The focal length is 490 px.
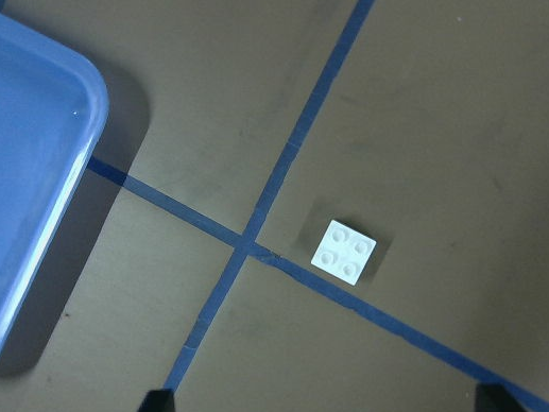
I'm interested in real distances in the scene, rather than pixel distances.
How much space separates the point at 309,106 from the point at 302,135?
20 millimetres

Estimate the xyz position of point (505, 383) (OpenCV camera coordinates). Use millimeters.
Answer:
(152, 117, 317)

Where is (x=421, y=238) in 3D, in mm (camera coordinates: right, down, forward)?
(97, 21, 324)

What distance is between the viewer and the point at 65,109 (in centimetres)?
36.1

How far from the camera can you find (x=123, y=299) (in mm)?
358

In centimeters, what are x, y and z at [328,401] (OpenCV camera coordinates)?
(3.7, 13.5, 33.6)

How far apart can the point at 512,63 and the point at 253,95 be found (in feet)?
0.55

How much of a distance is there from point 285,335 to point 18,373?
0.21 m

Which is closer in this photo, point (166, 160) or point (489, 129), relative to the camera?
point (489, 129)

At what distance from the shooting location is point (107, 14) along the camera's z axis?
0.35 metres

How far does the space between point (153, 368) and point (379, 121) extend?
0.24 m

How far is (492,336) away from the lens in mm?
318

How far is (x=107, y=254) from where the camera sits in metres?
0.36

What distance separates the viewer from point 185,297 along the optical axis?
0.35m

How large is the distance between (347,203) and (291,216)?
0.04 meters

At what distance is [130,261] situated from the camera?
0.36 m

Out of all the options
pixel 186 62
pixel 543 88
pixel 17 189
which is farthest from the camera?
pixel 17 189

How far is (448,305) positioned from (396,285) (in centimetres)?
3.6

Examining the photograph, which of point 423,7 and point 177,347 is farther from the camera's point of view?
point 177,347

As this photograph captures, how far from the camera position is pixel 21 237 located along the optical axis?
0.37 meters

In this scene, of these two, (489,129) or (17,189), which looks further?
(17,189)

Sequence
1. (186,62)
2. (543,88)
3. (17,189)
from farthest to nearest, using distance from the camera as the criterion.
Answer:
(17,189)
(186,62)
(543,88)

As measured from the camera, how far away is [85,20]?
0.36 meters
